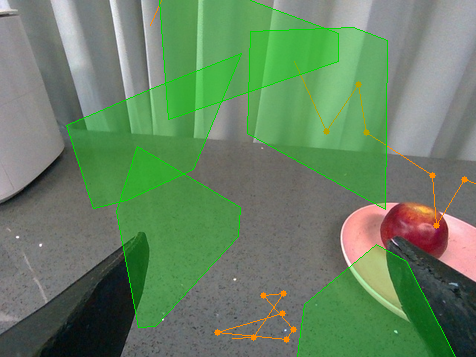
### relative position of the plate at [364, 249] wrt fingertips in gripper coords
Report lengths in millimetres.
174 to the right, 227 down, 244 forward

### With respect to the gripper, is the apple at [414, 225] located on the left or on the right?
right

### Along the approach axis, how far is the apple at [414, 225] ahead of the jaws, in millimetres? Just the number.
225

